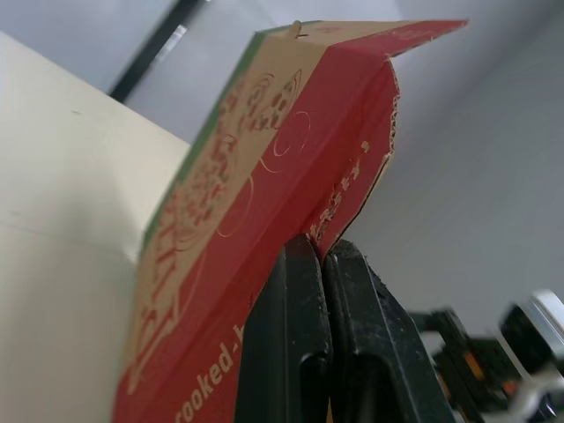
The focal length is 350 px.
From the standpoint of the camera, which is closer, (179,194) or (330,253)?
(330,253)

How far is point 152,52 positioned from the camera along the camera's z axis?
81.8 cm

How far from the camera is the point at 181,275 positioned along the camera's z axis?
0.614ft

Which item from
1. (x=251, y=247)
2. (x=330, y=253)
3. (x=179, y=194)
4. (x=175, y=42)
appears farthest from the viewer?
(x=175, y=42)

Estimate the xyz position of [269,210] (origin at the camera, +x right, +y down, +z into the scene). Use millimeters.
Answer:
(-5, -1, 125)

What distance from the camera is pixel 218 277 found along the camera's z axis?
140mm

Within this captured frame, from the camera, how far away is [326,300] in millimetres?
69

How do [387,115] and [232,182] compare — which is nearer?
[387,115]

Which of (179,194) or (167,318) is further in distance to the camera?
(179,194)

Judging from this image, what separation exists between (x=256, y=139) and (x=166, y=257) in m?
0.105

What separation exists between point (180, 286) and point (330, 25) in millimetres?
154

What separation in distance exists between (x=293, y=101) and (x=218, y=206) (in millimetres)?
66

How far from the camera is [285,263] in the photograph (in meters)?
0.074

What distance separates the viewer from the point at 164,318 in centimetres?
18.4

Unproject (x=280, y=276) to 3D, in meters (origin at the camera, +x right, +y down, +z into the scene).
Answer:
(0.000, 0.013, 0.071)

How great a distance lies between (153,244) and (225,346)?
0.165 m

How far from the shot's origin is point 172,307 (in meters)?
0.179

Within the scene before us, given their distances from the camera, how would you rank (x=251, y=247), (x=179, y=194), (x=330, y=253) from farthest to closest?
(x=179, y=194) > (x=251, y=247) > (x=330, y=253)

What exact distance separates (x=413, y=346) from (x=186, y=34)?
2.954 ft

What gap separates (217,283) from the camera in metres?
0.137

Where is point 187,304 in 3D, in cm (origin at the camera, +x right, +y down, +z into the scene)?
(-4.4, 4.2, 15.8)

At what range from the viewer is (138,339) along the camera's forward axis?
0.684 feet

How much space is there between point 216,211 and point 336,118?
0.306 ft
